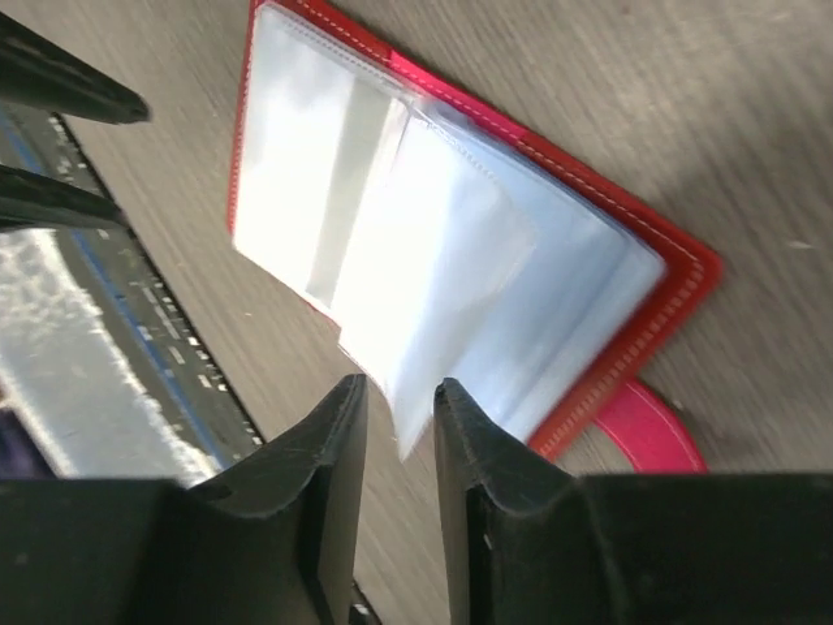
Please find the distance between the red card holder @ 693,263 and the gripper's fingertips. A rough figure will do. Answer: 78 mm
